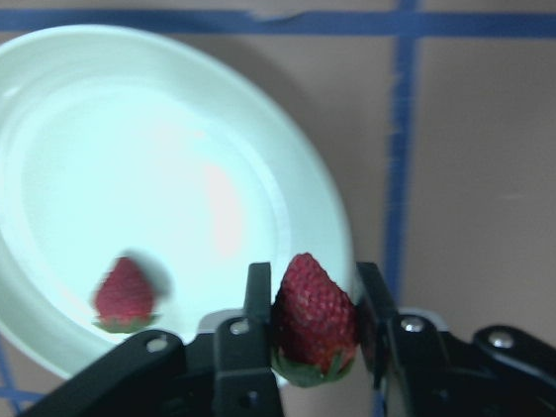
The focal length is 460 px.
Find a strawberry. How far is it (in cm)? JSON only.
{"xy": [311, 315], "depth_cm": 13.5}
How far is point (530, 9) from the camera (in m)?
0.181
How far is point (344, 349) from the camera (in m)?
0.133
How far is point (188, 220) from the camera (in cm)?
23.2
